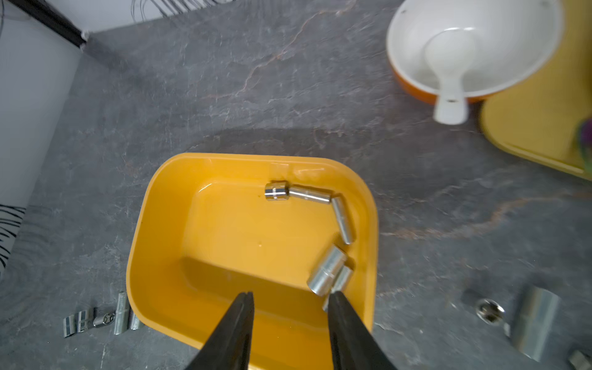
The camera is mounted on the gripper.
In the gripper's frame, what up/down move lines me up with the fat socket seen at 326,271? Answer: Down: 7.2 cm.
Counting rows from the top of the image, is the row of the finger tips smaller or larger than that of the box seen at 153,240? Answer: Larger.
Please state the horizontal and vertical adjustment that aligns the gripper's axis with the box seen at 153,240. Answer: Left: 16.0 cm; down: 7.4 cm.
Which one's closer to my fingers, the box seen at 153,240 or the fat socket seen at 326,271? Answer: The fat socket.
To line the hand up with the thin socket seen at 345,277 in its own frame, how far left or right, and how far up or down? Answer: Right: 5.3 cm; down: 7.7 cm.
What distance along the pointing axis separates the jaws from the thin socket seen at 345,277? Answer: About 8.0 cm.
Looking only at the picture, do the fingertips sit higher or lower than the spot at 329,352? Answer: Higher.
